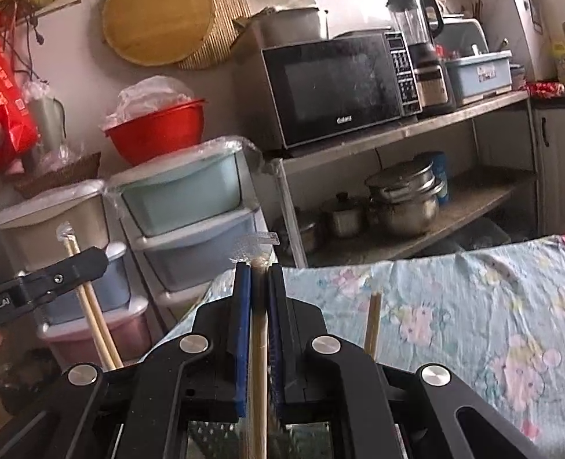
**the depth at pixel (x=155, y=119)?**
The camera is 775 millimeters from pixel (x=155, y=119).

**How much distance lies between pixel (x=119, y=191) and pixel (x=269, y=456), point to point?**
That's roughly 673 millimeters.

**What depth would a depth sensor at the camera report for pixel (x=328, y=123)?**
Its depth is about 889 millimeters.

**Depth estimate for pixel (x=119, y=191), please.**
It's about 764 millimeters away.

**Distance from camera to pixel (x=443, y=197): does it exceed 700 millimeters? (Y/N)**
Y.

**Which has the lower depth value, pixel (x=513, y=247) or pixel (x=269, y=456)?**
Pixel (x=269, y=456) is closest.

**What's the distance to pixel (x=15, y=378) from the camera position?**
I'd estimate 870 millimeters.

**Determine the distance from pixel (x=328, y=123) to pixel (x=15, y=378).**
Close to 1282 millimeters.

